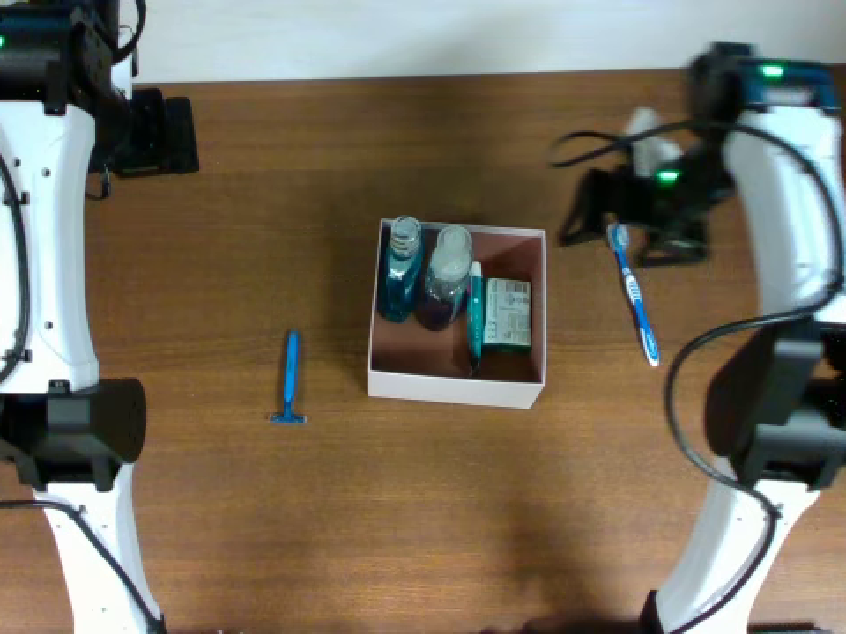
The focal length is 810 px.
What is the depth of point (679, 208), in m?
0.726
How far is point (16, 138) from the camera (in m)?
0.484
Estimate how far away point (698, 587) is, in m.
0.639
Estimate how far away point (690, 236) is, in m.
0.761
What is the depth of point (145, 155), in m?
0.663
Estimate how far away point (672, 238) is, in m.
0.758
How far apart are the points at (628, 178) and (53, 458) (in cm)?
55.4
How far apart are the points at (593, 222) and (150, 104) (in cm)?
41.0
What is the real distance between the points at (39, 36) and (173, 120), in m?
0.210
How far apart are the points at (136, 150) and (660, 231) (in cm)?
47.4
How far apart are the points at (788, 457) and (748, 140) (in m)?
0.234
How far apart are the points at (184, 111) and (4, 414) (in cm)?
29.9
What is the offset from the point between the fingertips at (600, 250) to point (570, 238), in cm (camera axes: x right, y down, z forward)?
-4.1, -0.9, -4.0
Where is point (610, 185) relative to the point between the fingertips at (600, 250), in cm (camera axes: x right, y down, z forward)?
-1.1, -5.7, -7.4
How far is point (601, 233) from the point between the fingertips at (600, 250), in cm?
9.5
